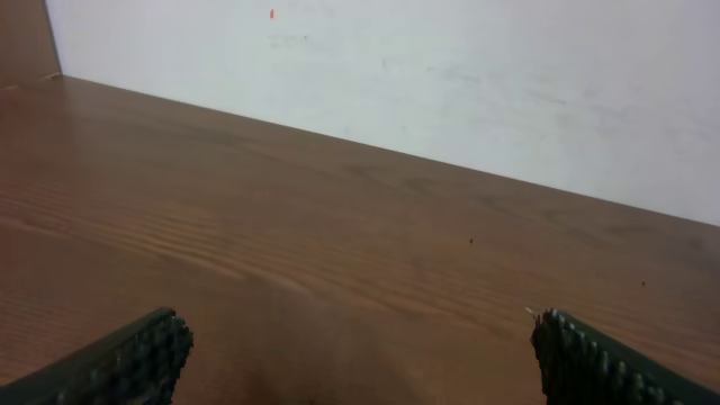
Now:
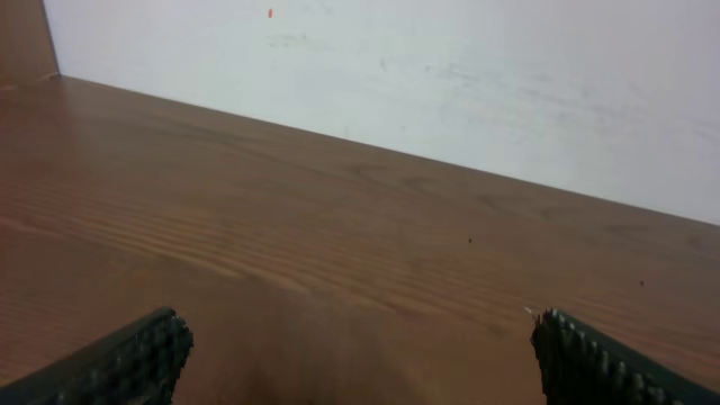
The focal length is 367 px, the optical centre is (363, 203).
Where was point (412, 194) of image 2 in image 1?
[413, 194]
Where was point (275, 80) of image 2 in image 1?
[276, 81]
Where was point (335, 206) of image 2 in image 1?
[336, 206]
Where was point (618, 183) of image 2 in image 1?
[618, 185]
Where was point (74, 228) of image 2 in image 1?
[76, 228]
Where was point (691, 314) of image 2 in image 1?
[691, 315]
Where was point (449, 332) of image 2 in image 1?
[450, 333]
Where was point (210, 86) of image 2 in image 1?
[212, 86]
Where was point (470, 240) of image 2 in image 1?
[471, 240]
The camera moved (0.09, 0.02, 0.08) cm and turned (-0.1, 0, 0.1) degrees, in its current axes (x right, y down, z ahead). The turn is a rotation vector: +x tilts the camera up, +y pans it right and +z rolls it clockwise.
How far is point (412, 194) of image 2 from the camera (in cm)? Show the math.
Match in image 1: (413, 194)
Lens distortion: small
Without the rotation = (413, 194) rotated by (0.1, 0, -0.1) degrees = (413, 193)
Parallax in x = 413 − 412 = 1 px, too small to triangulate
Depth ≈ 50.3 cm
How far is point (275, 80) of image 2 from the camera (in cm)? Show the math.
Match in image 1: (276, 81)
Lens distortion: small
Without the rotation = (276, 81) rotated by (0.1, 0, -0.1) degrees = (276, 80)
Parallax in x = 276 − 275 = 1 px, too small to triangulate
Depth ≈ 57.8 cm
